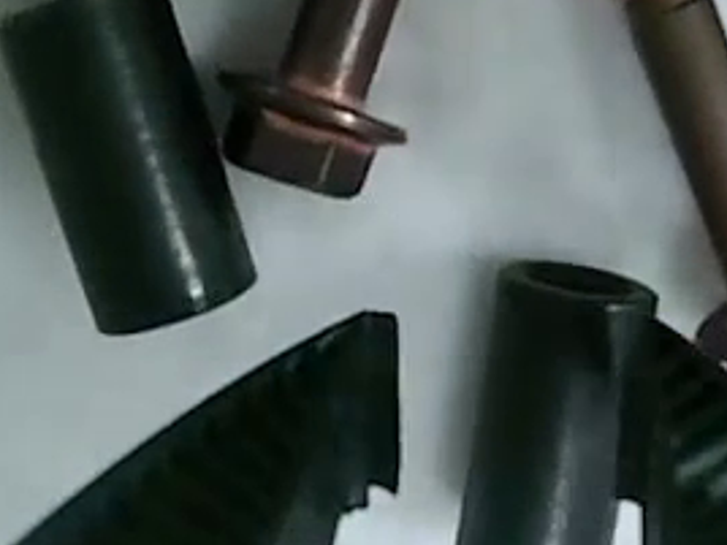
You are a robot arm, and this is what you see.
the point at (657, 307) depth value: 13.7cm
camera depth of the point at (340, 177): 12.4cm
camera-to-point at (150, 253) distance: 12.3cm
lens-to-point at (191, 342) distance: 14.3cm
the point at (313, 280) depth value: 14.1cm
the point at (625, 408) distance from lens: 13.1cm
